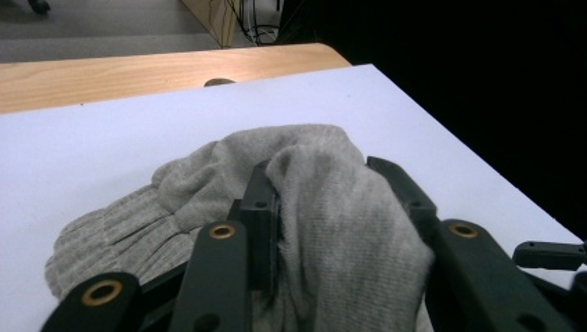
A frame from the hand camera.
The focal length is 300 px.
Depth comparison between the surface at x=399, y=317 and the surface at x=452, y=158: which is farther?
the surface at x=452, y=158

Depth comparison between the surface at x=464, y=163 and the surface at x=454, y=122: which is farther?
the surface at x=454, y=122

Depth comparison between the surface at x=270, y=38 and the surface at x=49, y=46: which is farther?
the surface at x=270, y=38

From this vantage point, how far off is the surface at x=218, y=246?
around 0.067m

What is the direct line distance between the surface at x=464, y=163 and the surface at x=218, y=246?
around 0.386m

